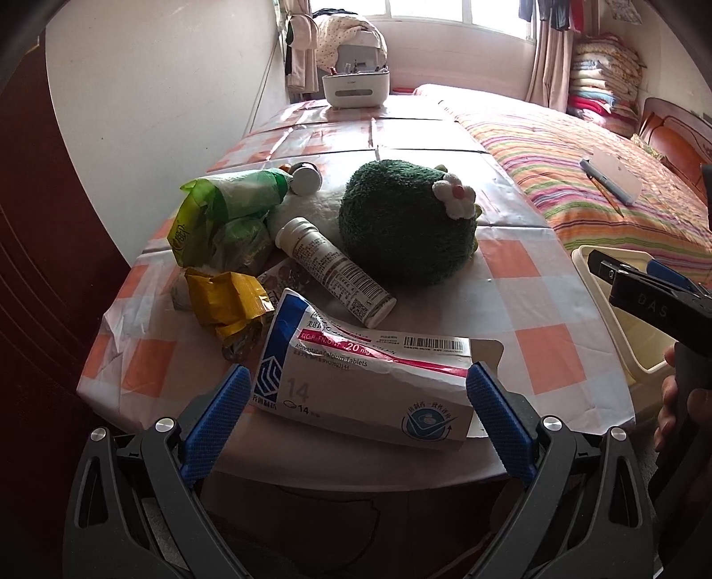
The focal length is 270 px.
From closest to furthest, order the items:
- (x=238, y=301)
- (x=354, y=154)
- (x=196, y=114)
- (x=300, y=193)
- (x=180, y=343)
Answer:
(x=238, y=301) < (x=180, y=343) < (x=300, y=193) < (x=354, y=154) < (x=196, y=114)

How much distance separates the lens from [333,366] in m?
0.138

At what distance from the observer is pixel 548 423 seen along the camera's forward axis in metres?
0.062

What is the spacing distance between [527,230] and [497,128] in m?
0.500

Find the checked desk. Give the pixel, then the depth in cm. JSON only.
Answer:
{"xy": [524, 284], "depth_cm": 22.1}

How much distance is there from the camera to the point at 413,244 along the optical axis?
174 mm

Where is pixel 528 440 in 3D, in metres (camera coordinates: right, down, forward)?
(0.050, 0.043, 0.060)

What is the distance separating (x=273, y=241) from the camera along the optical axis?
251 millimetres

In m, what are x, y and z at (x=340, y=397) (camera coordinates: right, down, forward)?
(-0.009, 0.054, 0.134)

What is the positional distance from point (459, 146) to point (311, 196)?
374 mm

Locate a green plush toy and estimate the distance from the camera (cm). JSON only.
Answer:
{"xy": [406, 222], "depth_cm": 17.1}

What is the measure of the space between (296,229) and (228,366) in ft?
0.390

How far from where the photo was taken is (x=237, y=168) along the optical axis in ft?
1.490

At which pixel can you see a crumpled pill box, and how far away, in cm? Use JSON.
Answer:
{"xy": [365, 382], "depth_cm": 13.1}

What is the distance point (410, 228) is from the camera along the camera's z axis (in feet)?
0.561

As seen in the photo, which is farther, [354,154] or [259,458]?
[354,154]

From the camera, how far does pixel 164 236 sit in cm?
32.3

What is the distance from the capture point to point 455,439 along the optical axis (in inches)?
4.49

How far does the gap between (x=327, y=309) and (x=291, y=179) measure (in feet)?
0.418

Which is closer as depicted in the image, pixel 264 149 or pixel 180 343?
pixel 180 343

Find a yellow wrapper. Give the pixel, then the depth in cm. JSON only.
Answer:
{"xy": [226, 302], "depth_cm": 18.0}

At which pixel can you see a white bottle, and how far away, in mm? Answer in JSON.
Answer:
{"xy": [333, 270], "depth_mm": 194}
